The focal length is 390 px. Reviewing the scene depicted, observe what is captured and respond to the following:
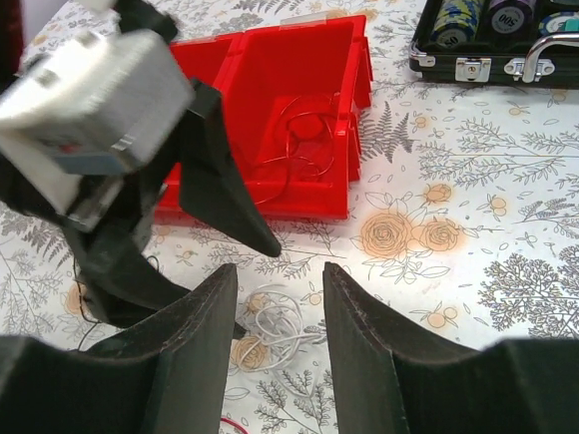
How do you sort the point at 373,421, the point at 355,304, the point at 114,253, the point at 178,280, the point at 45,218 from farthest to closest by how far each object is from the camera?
1. the point at 178,280
2. the point at 45,218
3. the point at 114,253
4. the point at 355,304
5. the point at 373,421

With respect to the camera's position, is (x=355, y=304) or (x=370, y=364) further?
(x=355, y=304)

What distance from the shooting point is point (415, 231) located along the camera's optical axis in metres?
0.312

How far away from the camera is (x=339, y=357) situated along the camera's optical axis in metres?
0.104

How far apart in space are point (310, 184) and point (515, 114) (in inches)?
7.66

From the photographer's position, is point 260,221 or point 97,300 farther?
point 260,221

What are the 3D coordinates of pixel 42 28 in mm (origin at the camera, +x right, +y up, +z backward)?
(-499, 381, -780)

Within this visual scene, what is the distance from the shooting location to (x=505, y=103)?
1.154 feet

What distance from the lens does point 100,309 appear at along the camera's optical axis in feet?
0.651

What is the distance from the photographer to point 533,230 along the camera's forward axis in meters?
0.286

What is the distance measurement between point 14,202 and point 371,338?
0.606 feet

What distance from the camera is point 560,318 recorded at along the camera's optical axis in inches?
9.93

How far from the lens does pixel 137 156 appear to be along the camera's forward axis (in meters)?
0.120

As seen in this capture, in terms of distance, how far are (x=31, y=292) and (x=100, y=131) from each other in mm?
368

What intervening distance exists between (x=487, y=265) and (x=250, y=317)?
0.600 ft

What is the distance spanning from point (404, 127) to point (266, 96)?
146 millimetres

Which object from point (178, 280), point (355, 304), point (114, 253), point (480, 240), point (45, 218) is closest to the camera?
point (355, 304)

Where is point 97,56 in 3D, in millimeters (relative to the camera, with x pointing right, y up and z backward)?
(-55, 46, -112)

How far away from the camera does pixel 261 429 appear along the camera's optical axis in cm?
26.7

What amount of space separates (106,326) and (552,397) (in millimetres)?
376

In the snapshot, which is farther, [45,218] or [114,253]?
[45,218]

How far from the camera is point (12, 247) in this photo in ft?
1.442

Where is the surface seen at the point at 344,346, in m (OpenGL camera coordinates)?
(0.014, -0.032, -0.097)
